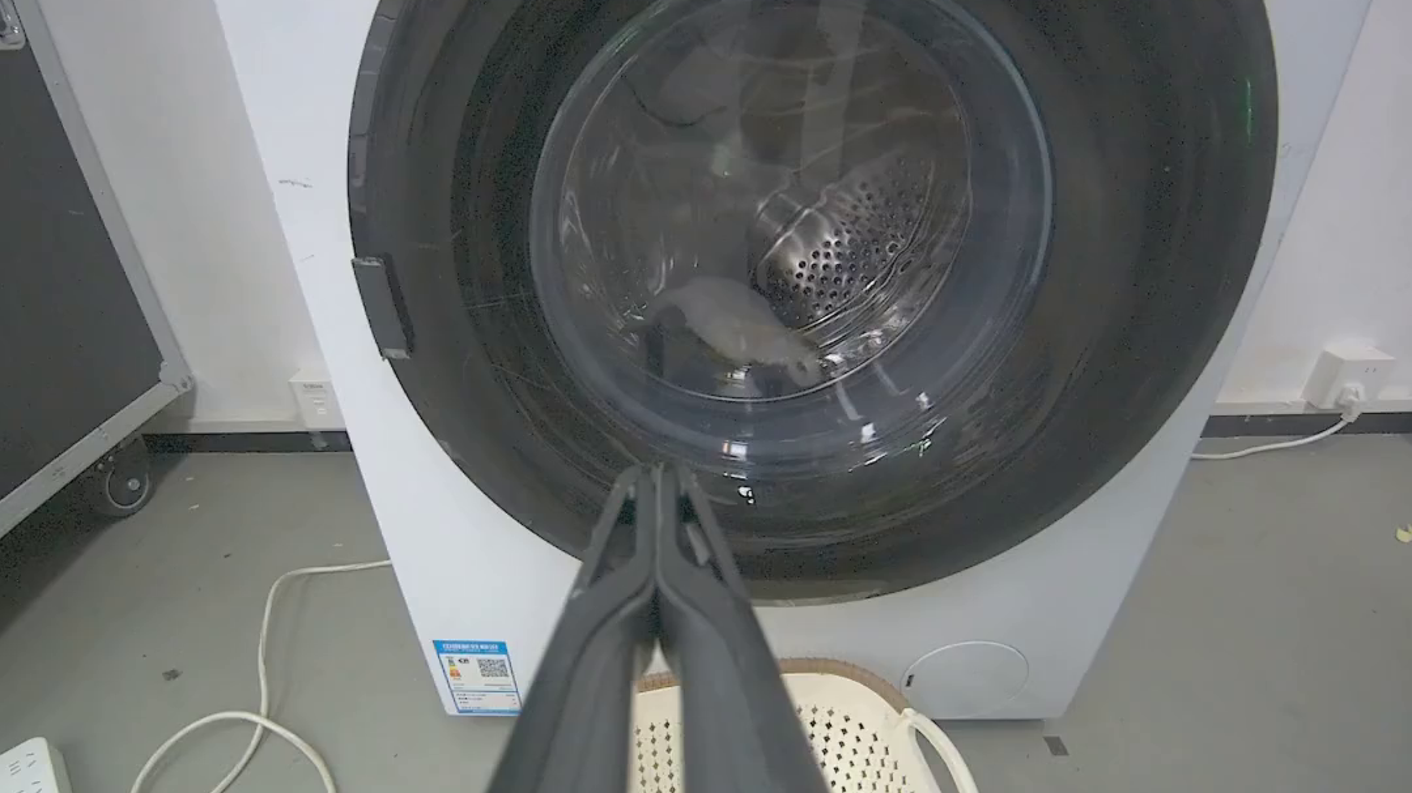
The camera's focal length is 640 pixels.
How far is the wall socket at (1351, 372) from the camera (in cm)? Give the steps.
Real size ≈ 11.3 cm
Endpoints: (1332, 411), (1365, 344)
Size in pixels = sqrt((1365 - 1332)^2 + (411 - 344)^2) = 75 px
Distance from the camera = focal length * real size / size in pixels = 640 * 11.3 / 75 = 96.4 cm
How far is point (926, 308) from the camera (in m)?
0.43
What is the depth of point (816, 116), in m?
0.37
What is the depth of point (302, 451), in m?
1.17
